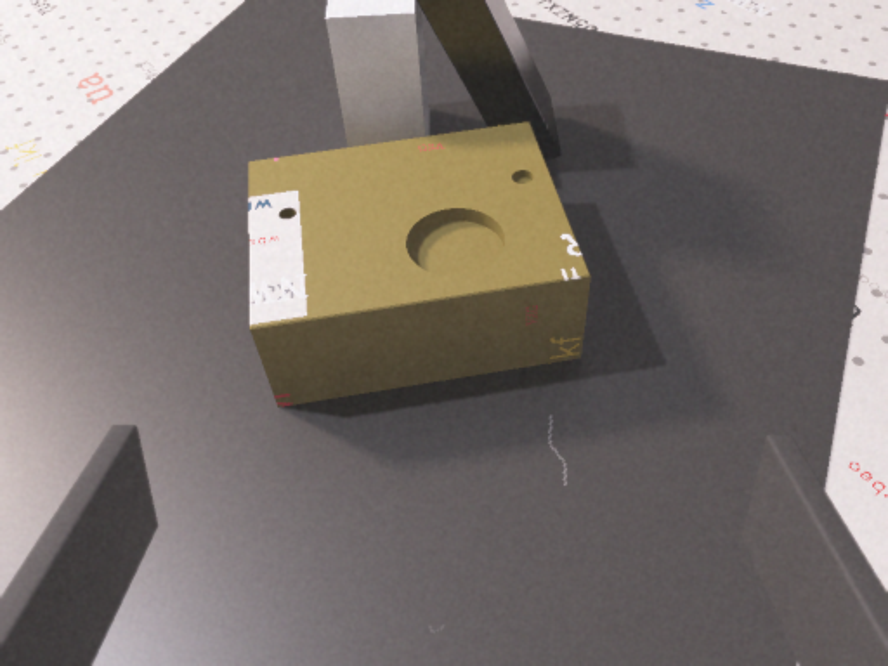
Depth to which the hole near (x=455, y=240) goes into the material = 6 millimeters
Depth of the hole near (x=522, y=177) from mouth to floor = 3 millimeters
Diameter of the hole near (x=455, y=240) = 32 millimeters
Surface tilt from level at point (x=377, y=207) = 0 degrees
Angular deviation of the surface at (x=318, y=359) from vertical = 0 degrees
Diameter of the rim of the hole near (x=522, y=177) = 8 millimeters
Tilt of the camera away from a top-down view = 41 degrees
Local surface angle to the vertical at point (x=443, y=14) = 0 degrees
